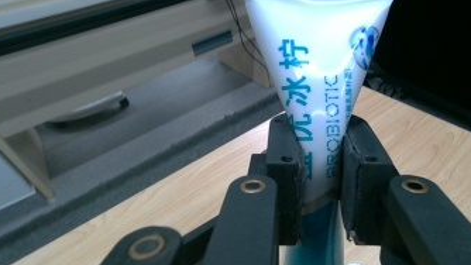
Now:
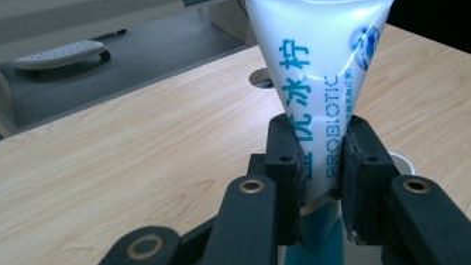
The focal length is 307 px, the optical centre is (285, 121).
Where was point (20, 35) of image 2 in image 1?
[53, 99]
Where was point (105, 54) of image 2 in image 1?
[124, 101]
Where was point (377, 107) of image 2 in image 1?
hidden
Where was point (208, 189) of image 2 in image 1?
out of view
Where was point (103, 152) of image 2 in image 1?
hidden
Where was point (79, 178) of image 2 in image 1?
out of view
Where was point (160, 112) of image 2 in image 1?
[188, 198]
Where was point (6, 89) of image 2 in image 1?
[38, 142]
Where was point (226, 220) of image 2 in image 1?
on the gripper
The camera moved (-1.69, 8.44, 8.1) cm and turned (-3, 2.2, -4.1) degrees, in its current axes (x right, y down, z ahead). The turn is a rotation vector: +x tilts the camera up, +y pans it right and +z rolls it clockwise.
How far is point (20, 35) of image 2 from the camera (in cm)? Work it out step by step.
In image 1: (53, 99)
Lens distortion: small
Without the rotation = (53, 99) rotated by (3, -2.2, 4.1) degrees = (35, 64)
Parallax in y = 64 − 35 = 29 px
Pixels from centre = 64 − 121 = -57 px
Depth = (focal length × move down − pixels from centre × move ahead) ÷ parallax = (307 × 8.44 − (-57) × 8.1) ÷ 29 = (2591.08 − (-461.7)) ÷ 29 = 3052.78 ÷ 29 = 105.3 cm
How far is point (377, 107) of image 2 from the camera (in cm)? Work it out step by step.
In image 1: hidden, so can't triangulate
Depth by eye ≈ 33.6 cm
